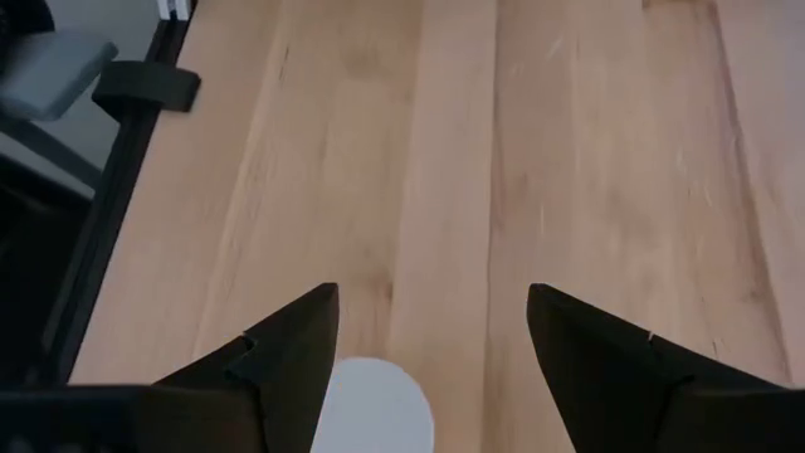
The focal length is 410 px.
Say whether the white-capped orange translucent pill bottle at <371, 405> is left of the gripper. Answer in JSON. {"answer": true}
